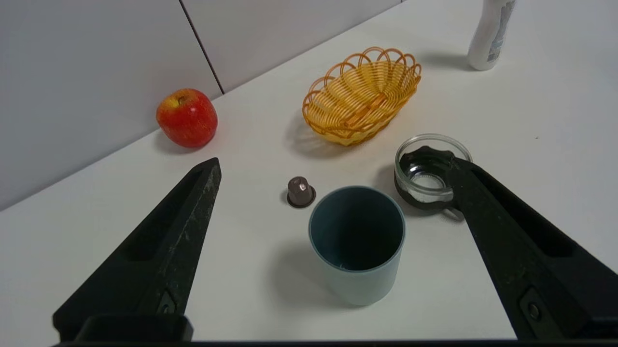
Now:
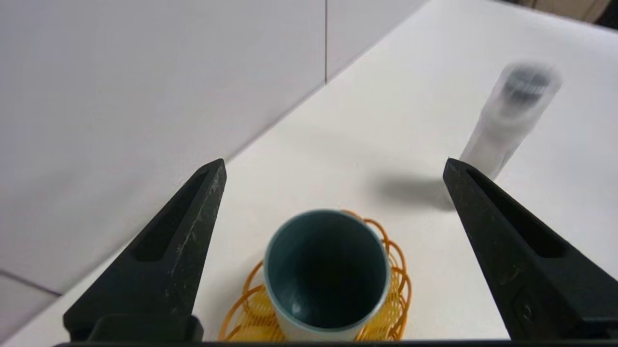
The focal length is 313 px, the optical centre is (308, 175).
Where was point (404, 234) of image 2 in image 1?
[432, 82]
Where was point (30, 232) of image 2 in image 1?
[223, 43]
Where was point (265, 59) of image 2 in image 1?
out of view
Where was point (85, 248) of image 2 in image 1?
[241, 69]
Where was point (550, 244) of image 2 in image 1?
on the gripper
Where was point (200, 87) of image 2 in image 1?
out of view
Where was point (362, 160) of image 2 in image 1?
[416, 45]
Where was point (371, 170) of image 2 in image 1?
[421, 51]
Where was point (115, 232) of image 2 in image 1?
[256, 66]
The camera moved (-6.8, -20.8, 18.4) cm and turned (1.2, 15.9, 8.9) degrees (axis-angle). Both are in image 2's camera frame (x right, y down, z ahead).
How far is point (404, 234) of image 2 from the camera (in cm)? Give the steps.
Same point in image 1: (432, 82)
Lens distortion: small
Without the rotation = (432, 82) rotated by (-1.2, -15.9, -8.9) degrees = (325, 84)
Disparity in y = 84 - 234 = -150 px
Pixels from centre = 84 - 175 = -91 px
Depth = (focal length * move down - pixels from centre * move ahead) / disparity = (313 * (-20.8) - (-91) * 18.4) / (-150) = (-6510.4 - (-1674.4)) / (-150) = -4836 / (-150) = 32.2 cm
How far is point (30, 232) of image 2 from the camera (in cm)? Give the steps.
Same point in image 1: (223, 43)
Lens distortion: small
Without the rotation = (223, 43) rotated by (-1.2, -15.9, -8.9) degrees = (98, 57)
Disparity in y = 57 - 232 = -175 px
Pixels from centre = 57 - 175 = -118 px
Depth = (focal length * move down - pixels from centre * move ahead) / disparity = (313 * (-20.8) - (-118) * 18.4) / (-175) = (-6510.4 - (-2171.2)) / (-175) = -4339.2 / (-175) = 24.8 cm
